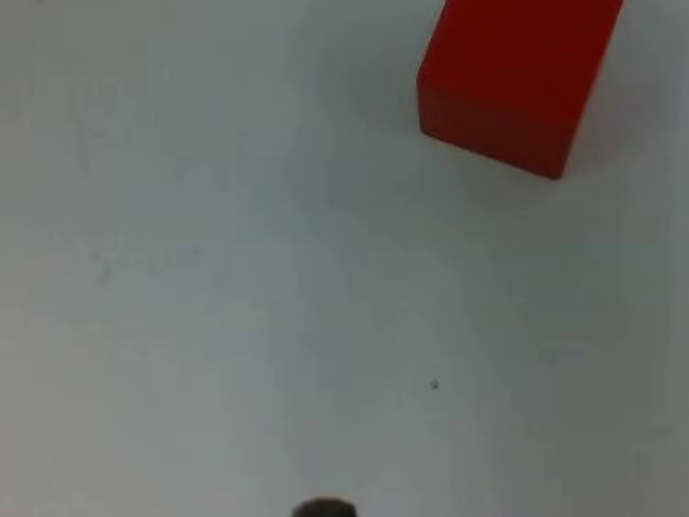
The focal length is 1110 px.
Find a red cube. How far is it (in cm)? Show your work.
Location: (521, 57)
Endpoints: (435, 28), (592, 84)
Size in pixels = √((592 − 435)² + (84 − 28)²) = 167 px
Real size ≈ 4.9 cm
Distance from the camera = focal length × real size / size in pixels = 1110 × 4.9 / 167 = 32.6 cm
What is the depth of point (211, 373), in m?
0.357
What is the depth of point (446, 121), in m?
0.352
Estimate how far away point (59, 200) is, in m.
0.373
